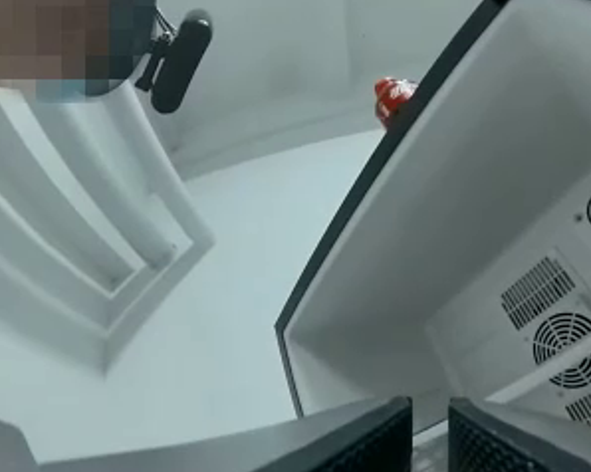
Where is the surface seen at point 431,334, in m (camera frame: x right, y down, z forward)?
(0.183, 0.141, 0.379)

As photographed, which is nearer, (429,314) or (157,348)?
(429,314)

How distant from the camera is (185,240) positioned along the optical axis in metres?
1.427

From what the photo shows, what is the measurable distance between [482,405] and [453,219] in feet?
0.638

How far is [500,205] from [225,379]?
96.7 cm

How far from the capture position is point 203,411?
3.001 ft

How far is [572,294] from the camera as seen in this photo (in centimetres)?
20.4

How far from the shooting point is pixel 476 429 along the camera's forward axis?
0.216 feet

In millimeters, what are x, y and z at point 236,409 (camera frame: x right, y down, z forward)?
(-208, 510, 883)

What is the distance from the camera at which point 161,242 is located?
1.323 metres

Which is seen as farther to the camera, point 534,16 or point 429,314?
point 429,314

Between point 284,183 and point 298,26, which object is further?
point 298,26

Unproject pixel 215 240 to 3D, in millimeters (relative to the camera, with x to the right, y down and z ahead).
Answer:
(-341, 19, 1367)

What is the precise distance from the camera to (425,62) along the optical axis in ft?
6.657

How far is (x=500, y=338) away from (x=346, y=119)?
1.894 meters

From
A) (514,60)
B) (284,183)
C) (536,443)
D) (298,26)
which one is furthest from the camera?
(298,26)

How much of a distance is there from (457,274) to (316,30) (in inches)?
81.49

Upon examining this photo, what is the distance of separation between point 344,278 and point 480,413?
0.670 ft

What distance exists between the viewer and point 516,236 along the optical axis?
0.268 meters

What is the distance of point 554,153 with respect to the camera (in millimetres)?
187

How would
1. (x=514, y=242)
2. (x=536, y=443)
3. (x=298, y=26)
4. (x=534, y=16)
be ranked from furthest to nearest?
(x=298, y=26) > (x=514, y=242) > (x=534, y=16) > (x=536, y=443)

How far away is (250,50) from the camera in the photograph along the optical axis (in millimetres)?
1920

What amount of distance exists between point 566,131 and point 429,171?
130mm
